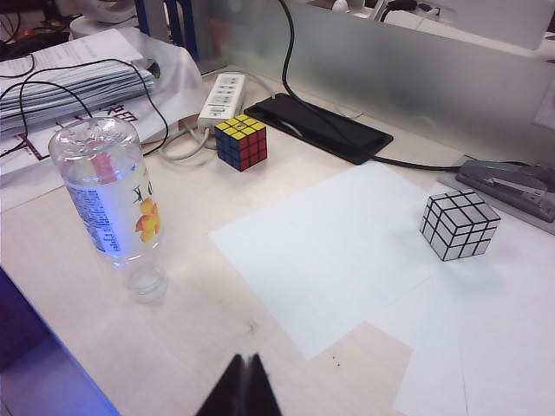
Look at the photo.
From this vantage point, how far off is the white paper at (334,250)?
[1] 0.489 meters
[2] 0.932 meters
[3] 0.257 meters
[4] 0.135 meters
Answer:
1
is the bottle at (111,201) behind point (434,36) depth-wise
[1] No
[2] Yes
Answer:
1
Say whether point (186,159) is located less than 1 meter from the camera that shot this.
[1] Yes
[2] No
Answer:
1
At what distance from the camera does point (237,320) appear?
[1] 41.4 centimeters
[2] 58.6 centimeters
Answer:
1
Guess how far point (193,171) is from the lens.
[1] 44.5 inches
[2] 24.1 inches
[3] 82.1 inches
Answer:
2
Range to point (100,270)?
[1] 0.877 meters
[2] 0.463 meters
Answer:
2
